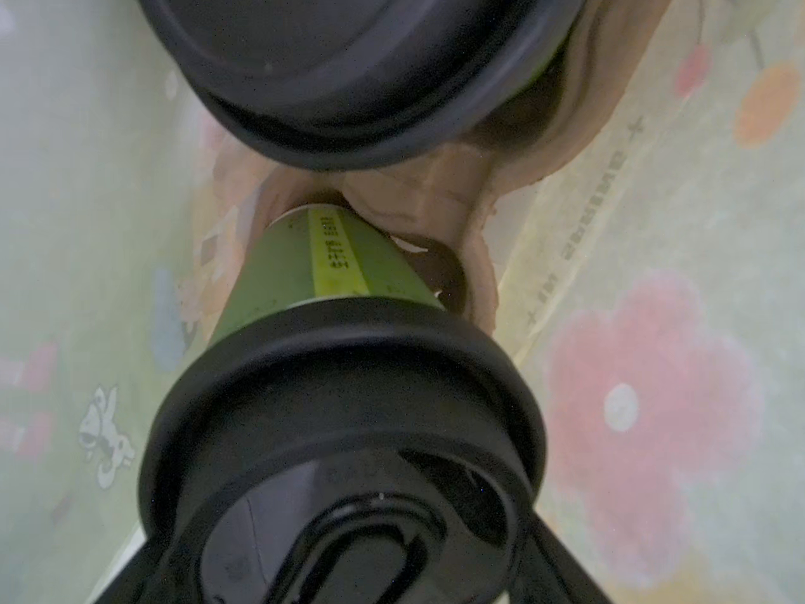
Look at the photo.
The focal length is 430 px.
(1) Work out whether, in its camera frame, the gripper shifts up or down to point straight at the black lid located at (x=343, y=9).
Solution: up
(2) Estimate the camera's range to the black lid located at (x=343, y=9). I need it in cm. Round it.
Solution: 6 centimetres
